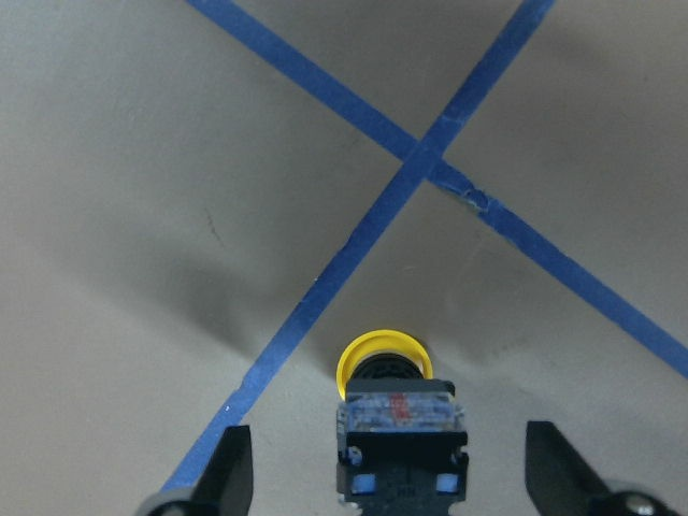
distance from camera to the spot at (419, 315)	8.0 in.
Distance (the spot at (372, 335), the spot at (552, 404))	3.2 in.
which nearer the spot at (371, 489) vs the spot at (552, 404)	The spot at (371, 489).
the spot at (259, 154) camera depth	7.6 in.
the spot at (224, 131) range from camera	7.5 in.
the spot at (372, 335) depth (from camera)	7.9 in.
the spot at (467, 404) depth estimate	8.2 in.
